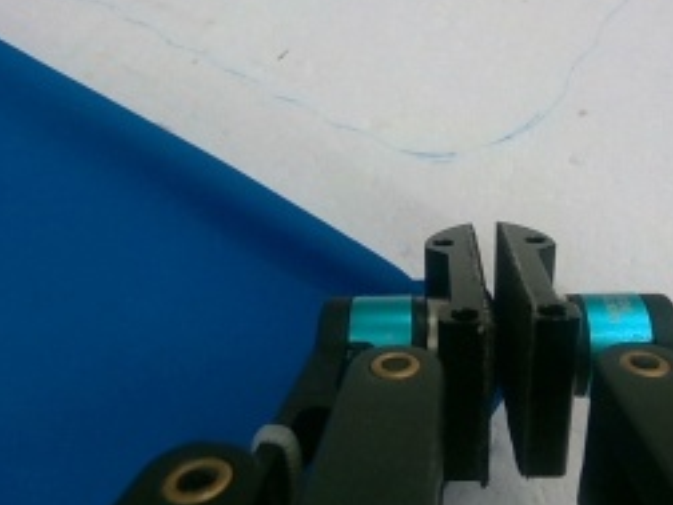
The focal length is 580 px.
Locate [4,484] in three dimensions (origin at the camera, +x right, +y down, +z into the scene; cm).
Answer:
(-6.3, 4.5, 12.1)

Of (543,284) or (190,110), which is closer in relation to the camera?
(543,284)

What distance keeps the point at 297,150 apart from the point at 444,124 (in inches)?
1.54

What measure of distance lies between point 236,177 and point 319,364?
8.0 centimetres

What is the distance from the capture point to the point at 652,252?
125mm

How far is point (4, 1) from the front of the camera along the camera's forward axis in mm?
207

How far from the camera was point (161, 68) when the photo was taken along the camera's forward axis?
0.590ft

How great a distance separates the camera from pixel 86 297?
0.14m

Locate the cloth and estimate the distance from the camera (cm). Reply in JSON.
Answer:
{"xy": [62, 292], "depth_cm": 14.1}

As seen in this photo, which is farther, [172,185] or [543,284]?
[172,185]

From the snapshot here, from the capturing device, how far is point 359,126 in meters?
0.16

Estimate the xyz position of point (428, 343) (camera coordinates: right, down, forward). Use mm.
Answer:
(13, 13, 83)

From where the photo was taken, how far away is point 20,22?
20.0cm

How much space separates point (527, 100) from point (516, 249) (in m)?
0.08

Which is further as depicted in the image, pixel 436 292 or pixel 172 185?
pixel 172 185

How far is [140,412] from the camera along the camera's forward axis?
0.12 meters

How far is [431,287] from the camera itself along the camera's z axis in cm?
10.0

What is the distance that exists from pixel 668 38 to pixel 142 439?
169mm
